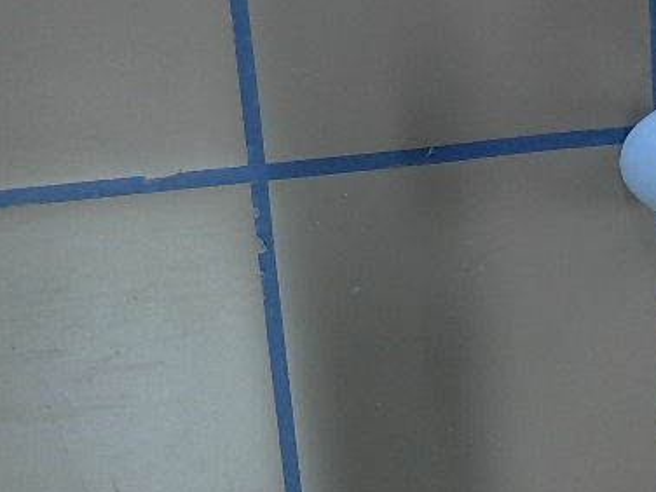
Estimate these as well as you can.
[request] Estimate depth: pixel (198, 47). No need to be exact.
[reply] approximately 18 inches
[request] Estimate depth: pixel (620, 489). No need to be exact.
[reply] approximately 20 inches
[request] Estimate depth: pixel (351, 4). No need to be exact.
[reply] approximately 18 inches
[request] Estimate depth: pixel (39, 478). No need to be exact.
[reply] approximately 19 inches
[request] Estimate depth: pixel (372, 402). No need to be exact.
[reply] approximately 19 inches
